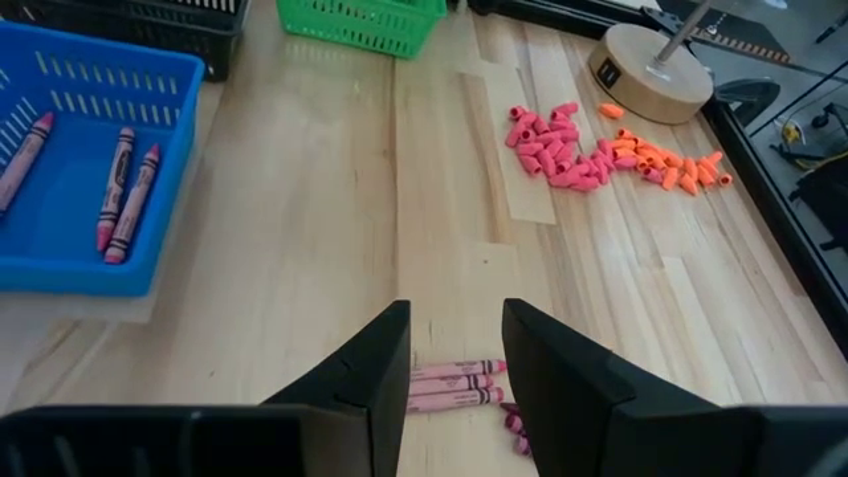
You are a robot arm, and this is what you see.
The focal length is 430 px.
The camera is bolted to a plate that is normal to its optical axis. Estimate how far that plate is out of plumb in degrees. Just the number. 54
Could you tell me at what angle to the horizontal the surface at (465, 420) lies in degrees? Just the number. 0
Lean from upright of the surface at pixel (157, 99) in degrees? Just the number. 11
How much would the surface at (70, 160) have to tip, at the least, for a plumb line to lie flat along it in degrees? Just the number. 89
